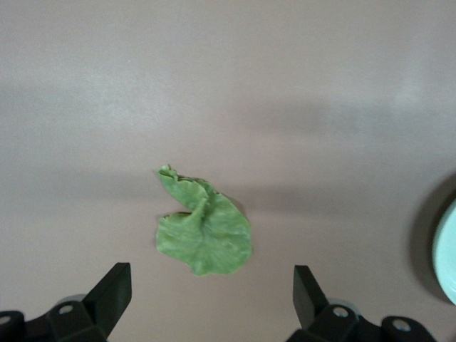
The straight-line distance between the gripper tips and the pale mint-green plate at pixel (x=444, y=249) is 12.2 in.
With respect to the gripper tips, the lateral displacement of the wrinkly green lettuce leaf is 0.6 in left.
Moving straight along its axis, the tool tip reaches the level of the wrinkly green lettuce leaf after 6.5 in.
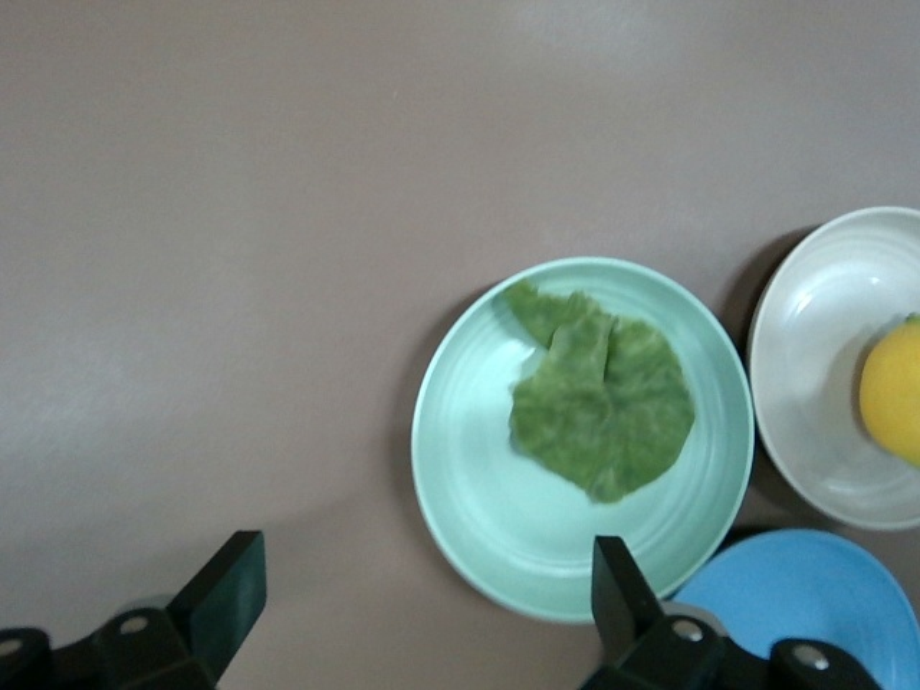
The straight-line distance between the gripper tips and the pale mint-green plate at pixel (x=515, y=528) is 6.1 in.
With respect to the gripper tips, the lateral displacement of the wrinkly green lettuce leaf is 3.4 in right.
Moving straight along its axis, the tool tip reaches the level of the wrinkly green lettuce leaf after 5.8 in.
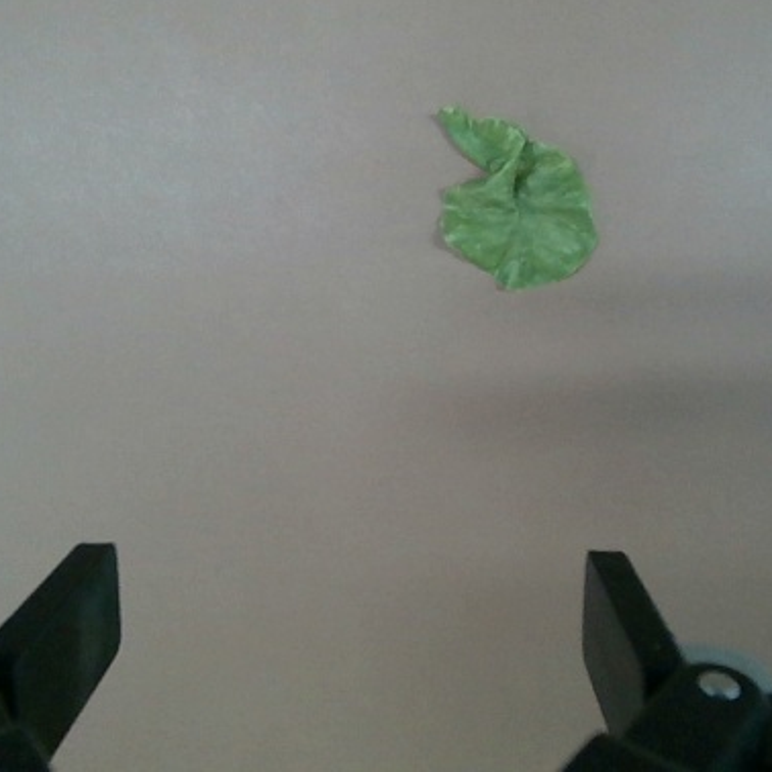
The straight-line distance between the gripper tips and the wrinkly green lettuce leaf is 17.4 in.
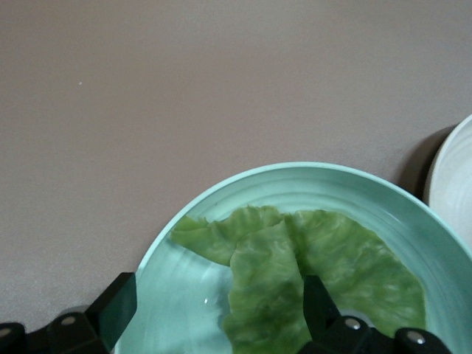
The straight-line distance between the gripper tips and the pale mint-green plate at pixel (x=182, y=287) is 0.9 in.
